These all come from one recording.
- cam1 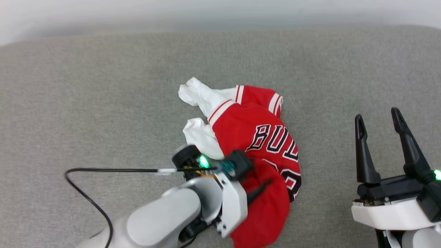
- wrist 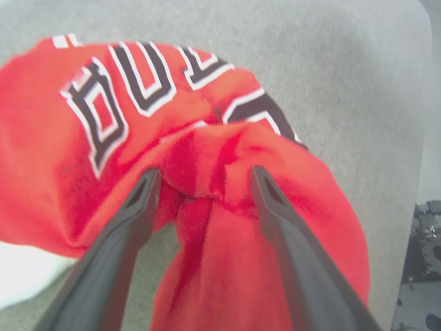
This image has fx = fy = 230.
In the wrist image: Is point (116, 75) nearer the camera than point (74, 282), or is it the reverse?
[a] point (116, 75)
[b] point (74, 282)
b

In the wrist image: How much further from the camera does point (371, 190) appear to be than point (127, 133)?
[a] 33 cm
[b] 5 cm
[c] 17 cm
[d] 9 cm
b

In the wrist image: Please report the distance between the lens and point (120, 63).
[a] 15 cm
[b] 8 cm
a

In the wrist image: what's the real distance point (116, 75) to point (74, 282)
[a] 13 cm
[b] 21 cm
a

